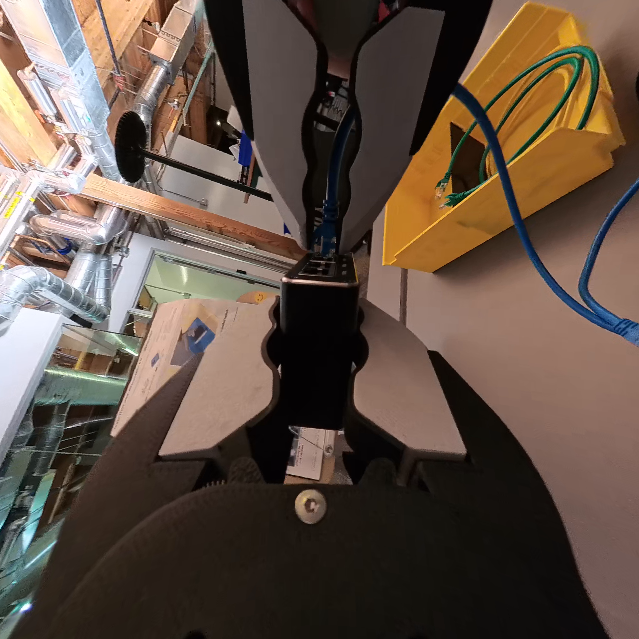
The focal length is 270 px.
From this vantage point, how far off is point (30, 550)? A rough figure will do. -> 331 cm.
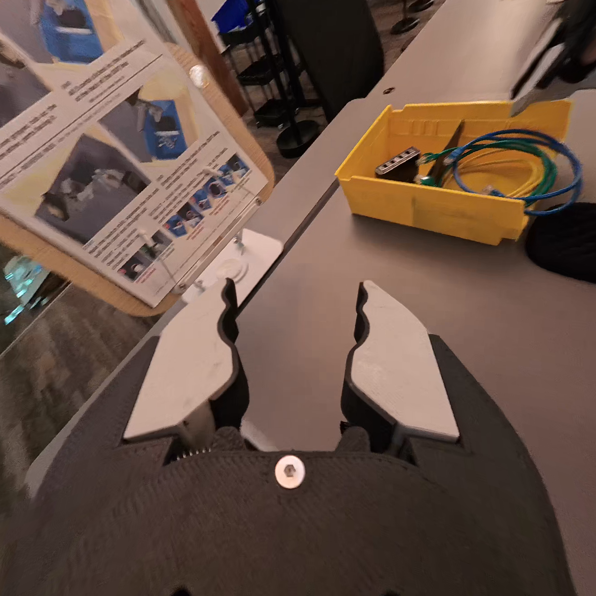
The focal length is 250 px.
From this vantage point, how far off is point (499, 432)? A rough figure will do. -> 6 cm.
